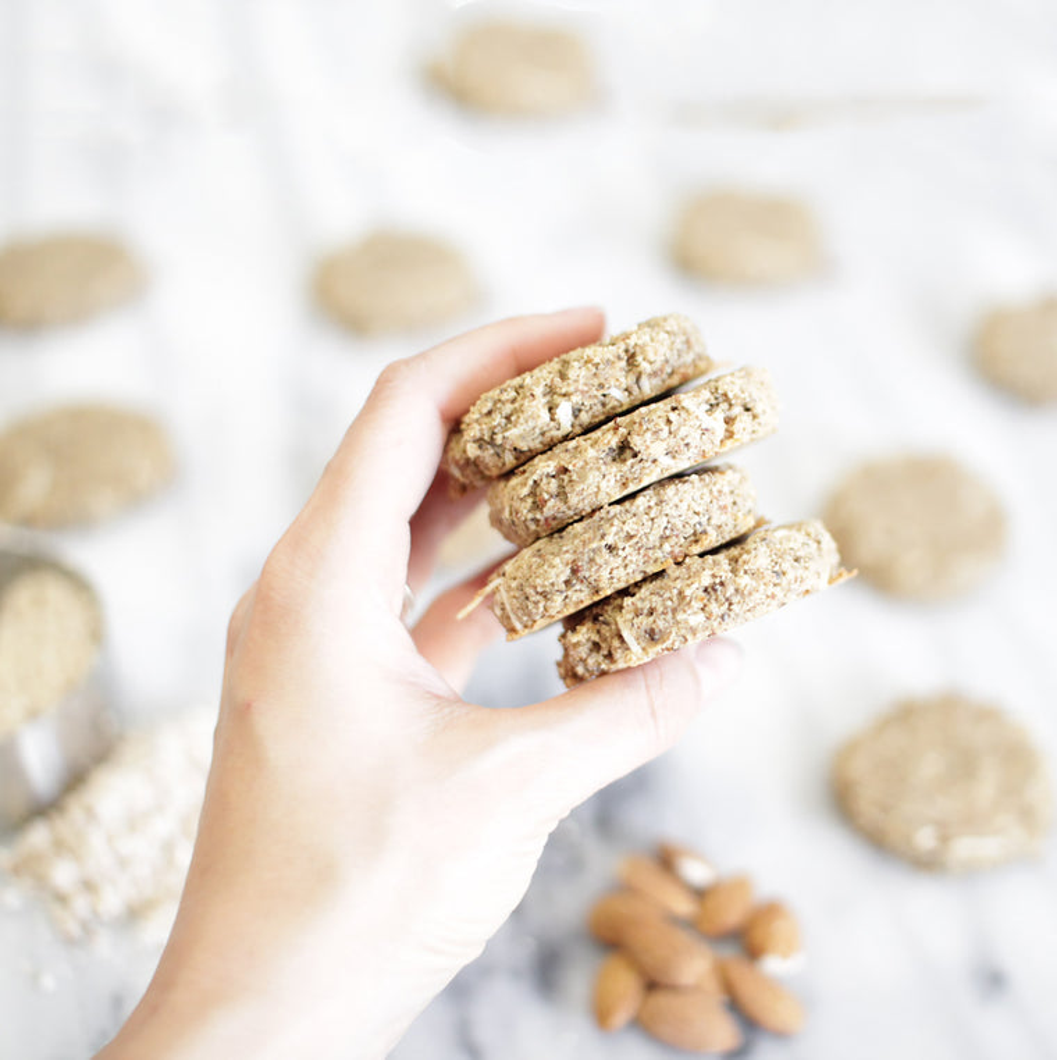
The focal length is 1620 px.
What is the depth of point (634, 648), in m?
0.297
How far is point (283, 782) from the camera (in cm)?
28.7
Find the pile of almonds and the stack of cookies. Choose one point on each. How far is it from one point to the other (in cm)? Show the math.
Pile of almonds: pixel (686, 957), depth ≈ 37.3 cm
Stack of cookies: pixel (633, 501), depth ≈ 29.9 cm
Difference in the image plane ≈ 10.5 cm
Depth difference = 37.3 - 29.9 = 7.4 cm
Total distance = √(difference in the image plane² + depth difference²) = √(10.5² + 7.4²) = 12.8 cm
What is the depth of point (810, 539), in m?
0.307
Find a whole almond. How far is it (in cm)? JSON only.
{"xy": [690, 1020], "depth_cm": 36.7}
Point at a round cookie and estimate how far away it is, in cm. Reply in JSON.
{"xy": [633, 452], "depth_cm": 29.6}
